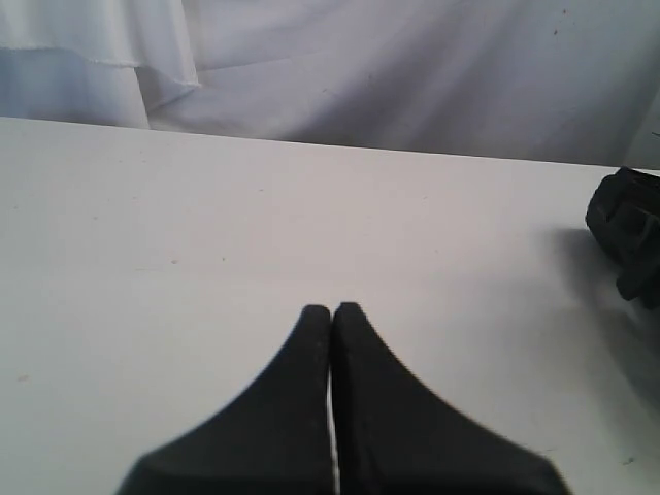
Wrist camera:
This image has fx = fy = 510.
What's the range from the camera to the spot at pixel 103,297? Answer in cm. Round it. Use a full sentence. The spot at pixel 103,297 has a depth from the camera of 41 centimetres.
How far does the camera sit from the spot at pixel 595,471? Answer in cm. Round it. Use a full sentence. The scene depth at the spot at pixel 595,471 is 31 centimetres.
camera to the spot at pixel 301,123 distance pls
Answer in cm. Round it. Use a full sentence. The spot at pixel 301,123 sits 87 centimetres from the camera.
